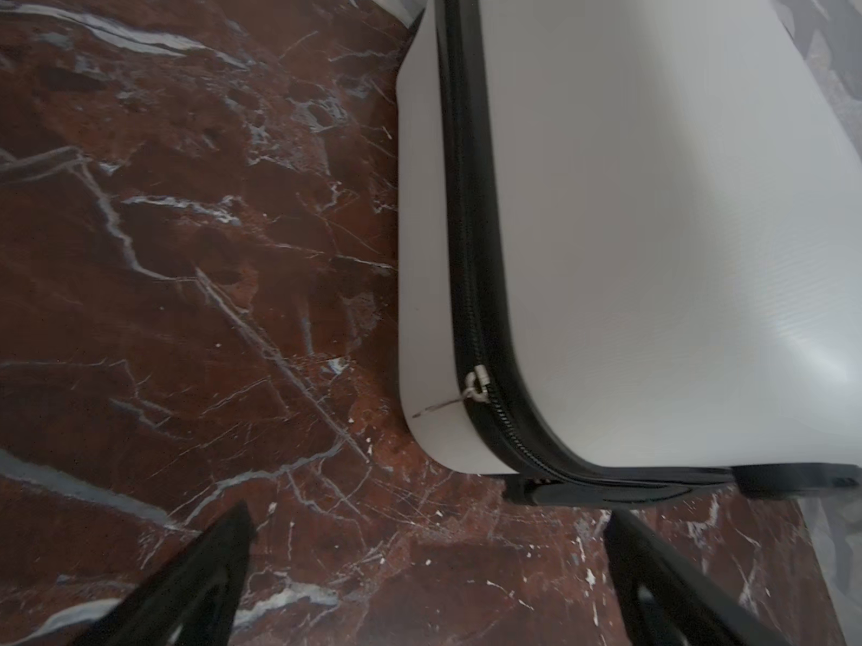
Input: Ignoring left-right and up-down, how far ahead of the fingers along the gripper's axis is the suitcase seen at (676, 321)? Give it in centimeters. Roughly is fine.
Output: 3
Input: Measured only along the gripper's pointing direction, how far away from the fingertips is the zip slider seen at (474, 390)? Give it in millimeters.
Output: 58
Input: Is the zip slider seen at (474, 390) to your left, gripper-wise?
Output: Nope.
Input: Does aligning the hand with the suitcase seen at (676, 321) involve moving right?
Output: Yep.
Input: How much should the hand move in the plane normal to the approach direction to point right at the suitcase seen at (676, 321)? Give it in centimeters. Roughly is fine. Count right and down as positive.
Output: (7, -4)
